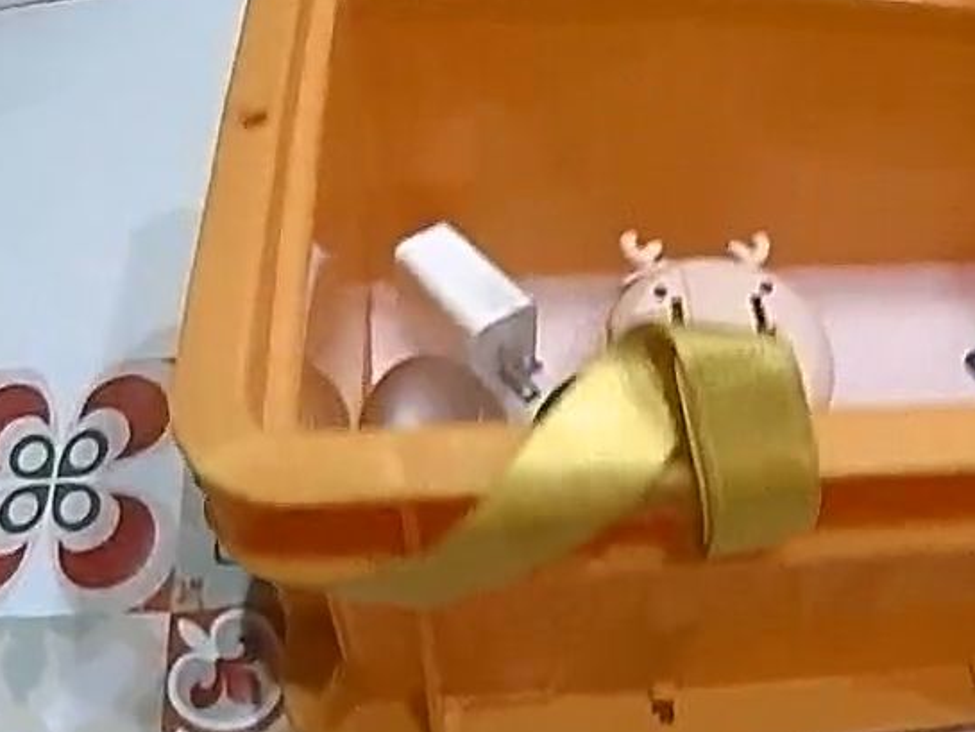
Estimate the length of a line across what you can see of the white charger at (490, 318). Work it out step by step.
Physical size ≈ 5.8 cm
Opposite edges: (418, 231), (534, 372)
Apparent size = √((534 - 418)² + (372 - 231)²) = 183 px
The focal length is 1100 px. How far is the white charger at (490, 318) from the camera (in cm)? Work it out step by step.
Depth = focal length × physical size / apparent size = 1100 × 5.8 / 183 = 34.9 cm
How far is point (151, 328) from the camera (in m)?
0.381
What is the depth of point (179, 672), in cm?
30.7
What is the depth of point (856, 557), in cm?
20.2
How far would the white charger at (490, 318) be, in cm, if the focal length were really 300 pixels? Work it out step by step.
Depth = focal length × physical size / apparent size = 300 × 5.8 / 183 = 9.5 cm
